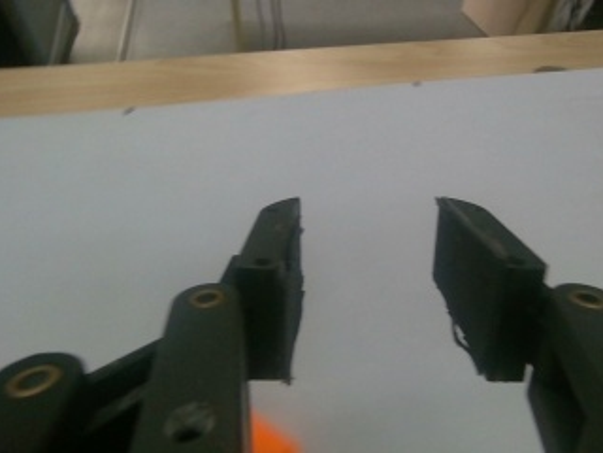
[INFO] estimated depth of point (136, 346): 16.6 cm.
[INFO] point (166, 133) depth value: 25.5 cm.
[INFO] depth at point (8, 229): 20.5 cm.
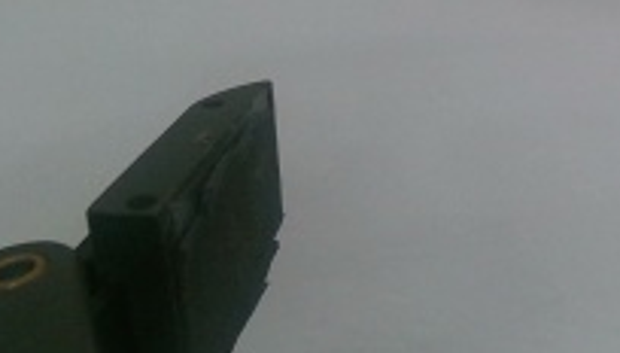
[INFO] estimated depth of point (229, 41): 20.0 cm.
[INFO] point (566, 83) depth value: 19.5 cm.
[INFO] depth at point (153, 53): 19.7 cm.
